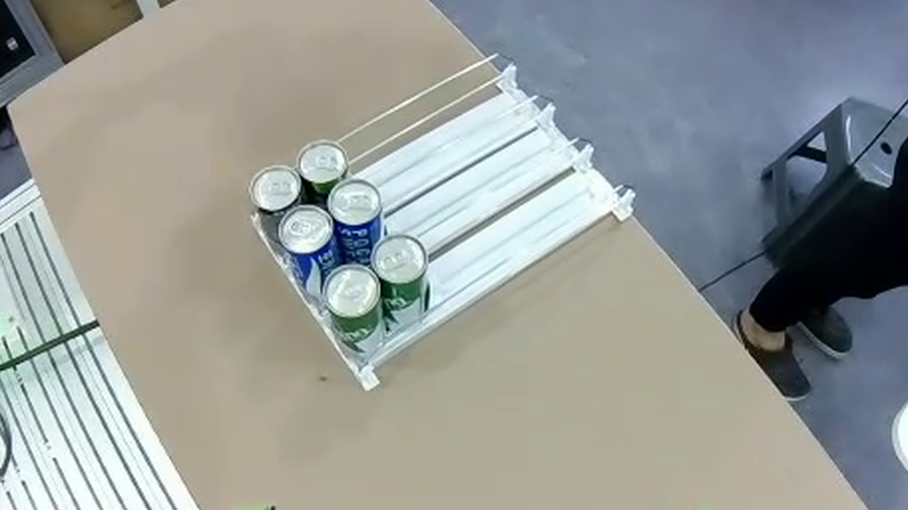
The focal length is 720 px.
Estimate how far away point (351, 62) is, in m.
0.905
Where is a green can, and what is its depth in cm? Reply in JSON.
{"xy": [397, 261], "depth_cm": 65.3}
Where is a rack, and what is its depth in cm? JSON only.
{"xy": [494, 190], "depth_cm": 83.9}
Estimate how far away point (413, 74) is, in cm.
90.1
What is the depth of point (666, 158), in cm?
193.6
